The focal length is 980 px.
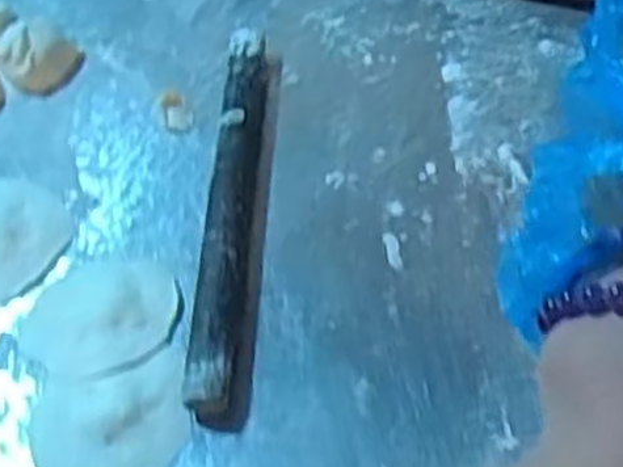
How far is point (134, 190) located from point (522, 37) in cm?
30.9

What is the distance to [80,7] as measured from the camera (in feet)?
2.519

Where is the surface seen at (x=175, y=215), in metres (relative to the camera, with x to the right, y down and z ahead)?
(-0.092, -0.012, 0.662)

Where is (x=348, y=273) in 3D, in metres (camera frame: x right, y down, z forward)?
(0.023, 0.025, 0.620)

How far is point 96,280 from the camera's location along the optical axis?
62.8 centimetres

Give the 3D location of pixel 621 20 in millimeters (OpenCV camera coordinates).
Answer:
(113, -78, 356)

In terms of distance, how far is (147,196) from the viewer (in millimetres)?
671

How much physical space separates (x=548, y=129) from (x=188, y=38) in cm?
28.0

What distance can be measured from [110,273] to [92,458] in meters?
0.125

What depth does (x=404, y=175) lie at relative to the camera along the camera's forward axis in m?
0.667

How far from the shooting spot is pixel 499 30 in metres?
0.735

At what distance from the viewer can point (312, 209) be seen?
0.653 metres

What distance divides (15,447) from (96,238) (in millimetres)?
149

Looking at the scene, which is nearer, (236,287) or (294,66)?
(236,287)

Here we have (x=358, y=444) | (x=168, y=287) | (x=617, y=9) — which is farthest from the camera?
(x=168, y=287)

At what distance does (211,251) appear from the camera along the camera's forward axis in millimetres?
604

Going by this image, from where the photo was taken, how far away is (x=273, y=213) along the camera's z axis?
64.9 cm

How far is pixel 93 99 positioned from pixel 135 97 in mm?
31

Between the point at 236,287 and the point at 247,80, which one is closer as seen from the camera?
the point at 236,287

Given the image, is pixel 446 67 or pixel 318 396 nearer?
pixel 318 396

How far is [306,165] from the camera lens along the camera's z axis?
67.4cm

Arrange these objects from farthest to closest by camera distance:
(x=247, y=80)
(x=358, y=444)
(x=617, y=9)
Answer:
(x=247, y=80) → (x=358, y=444) → (x=617, y=9)

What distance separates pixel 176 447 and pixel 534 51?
1.271 ft
